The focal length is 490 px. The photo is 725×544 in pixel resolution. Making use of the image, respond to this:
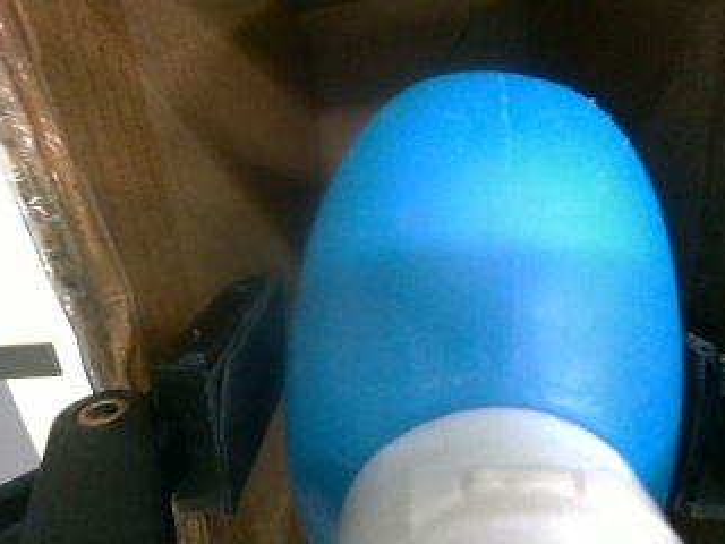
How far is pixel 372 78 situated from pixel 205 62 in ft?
0.361

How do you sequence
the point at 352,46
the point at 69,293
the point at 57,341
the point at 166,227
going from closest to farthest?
the point at 69,293
the point at 166,227
the point at 352,46
the point at 57,341

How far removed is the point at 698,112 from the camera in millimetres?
81

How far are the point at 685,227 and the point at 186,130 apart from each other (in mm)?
96

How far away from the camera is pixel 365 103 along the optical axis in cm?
20.6

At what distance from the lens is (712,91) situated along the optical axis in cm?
7.7

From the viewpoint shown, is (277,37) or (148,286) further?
(277,37)

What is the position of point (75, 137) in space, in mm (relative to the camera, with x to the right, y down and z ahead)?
(-37, -18, 66)

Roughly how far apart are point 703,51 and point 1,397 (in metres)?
1.382

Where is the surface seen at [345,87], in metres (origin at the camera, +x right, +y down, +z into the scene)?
(-0.007, -0.077, 0.205)

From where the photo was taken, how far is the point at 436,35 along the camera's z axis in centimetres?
19.4

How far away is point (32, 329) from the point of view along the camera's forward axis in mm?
290

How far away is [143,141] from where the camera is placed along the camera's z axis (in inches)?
3.19

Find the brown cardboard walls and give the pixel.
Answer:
(123, 148)

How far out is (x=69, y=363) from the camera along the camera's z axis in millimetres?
295

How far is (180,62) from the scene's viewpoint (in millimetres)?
94

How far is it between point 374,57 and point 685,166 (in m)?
0.148

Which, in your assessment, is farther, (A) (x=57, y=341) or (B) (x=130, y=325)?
(A) (x=57, y=341)

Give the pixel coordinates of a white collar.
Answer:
(497,488)
